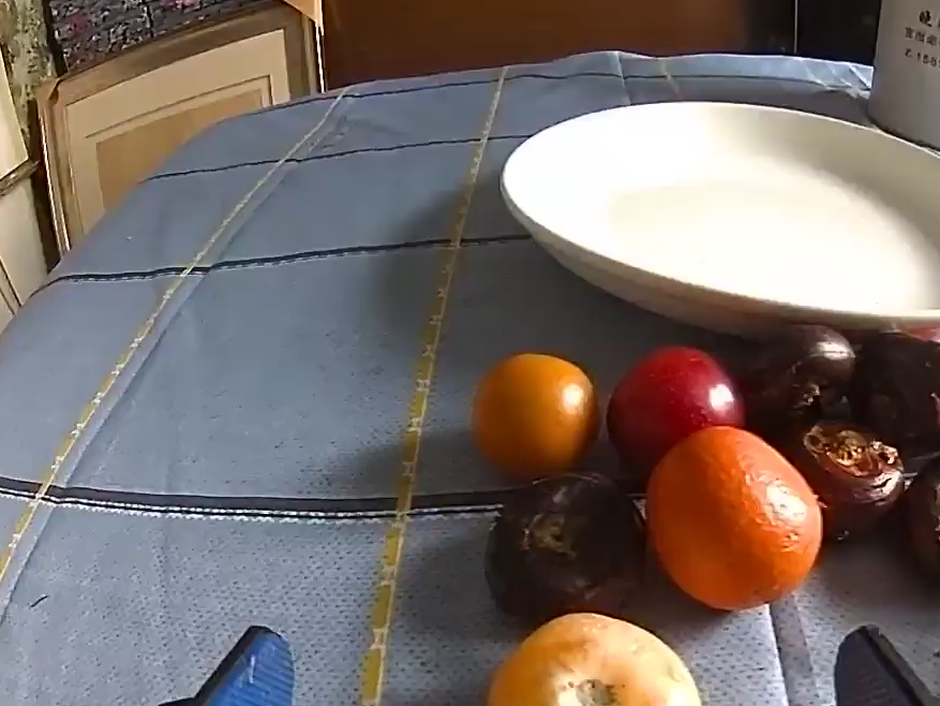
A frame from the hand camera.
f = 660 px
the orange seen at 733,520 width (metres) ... 0.044
